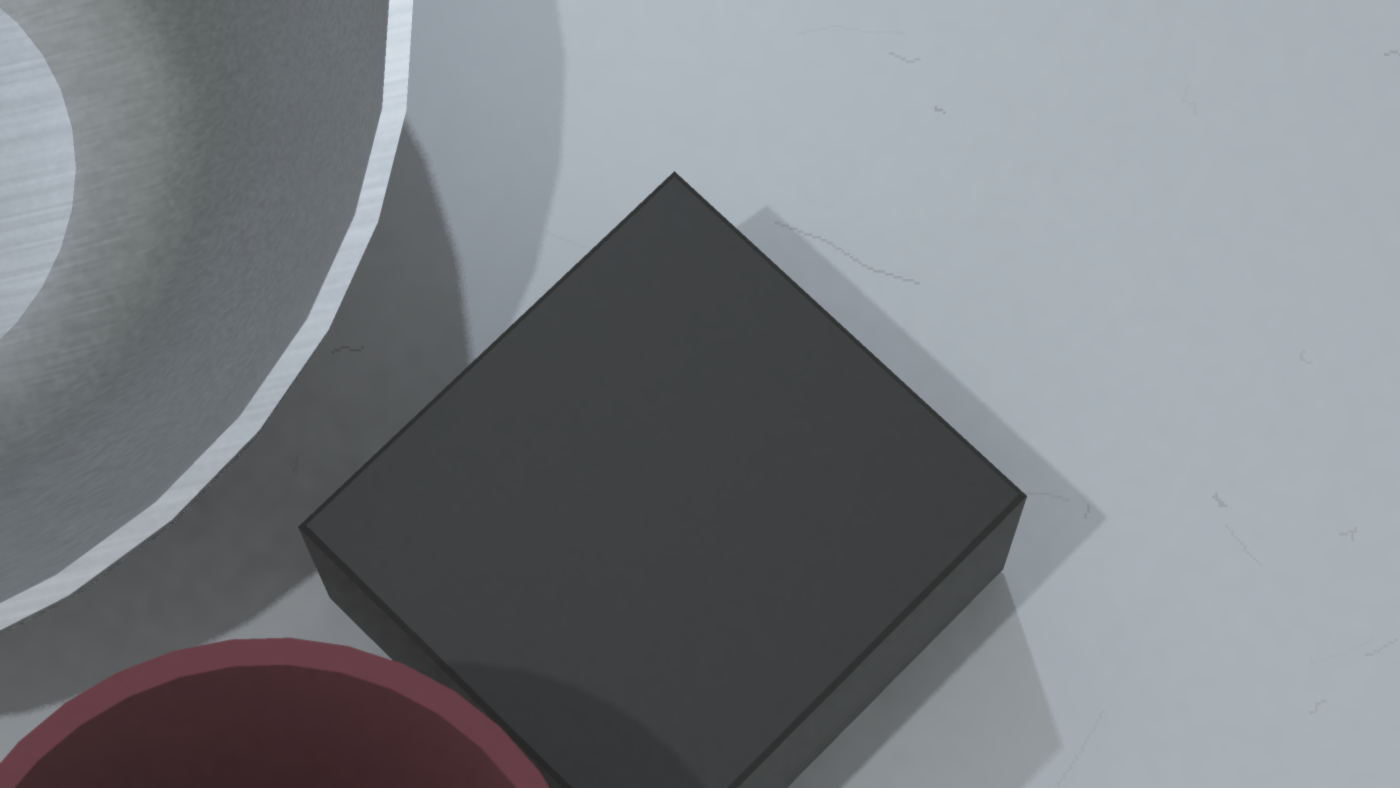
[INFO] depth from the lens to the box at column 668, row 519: 41.8 centimetres
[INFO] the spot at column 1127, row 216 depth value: 47.1 centimetres
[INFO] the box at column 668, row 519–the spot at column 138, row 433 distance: 7.5 centimetres
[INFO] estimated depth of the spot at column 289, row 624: 45.3 centimetres
